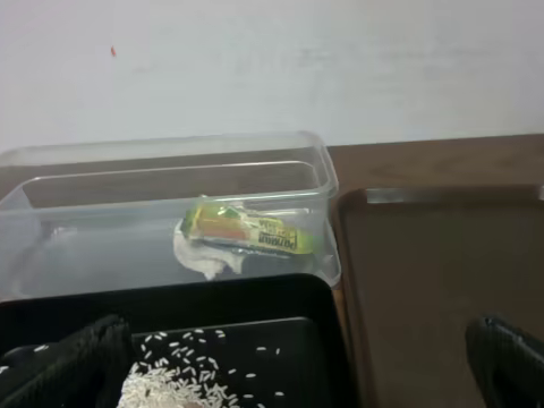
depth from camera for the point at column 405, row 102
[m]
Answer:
approx. 0.582 meters
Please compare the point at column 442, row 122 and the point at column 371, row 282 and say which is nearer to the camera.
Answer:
the point at column 371, row 282
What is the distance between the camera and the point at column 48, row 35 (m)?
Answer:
approx. 0.524 meters
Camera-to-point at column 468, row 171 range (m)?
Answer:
approx. 0.508 meters
